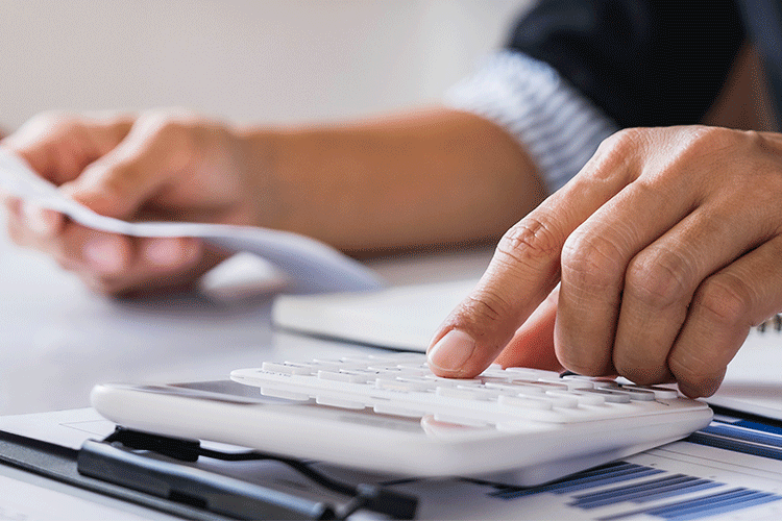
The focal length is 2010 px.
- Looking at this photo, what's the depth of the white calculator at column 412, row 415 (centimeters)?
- approximately 56.3 cm
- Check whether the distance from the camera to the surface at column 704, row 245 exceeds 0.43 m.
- yes
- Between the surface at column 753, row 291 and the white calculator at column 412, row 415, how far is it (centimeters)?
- approximately 14.2 cm
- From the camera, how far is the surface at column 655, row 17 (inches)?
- approximately 47.8 in
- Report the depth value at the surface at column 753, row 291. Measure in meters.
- approximately 0.639 m
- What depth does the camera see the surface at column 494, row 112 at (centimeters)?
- approximately 121.8 cm
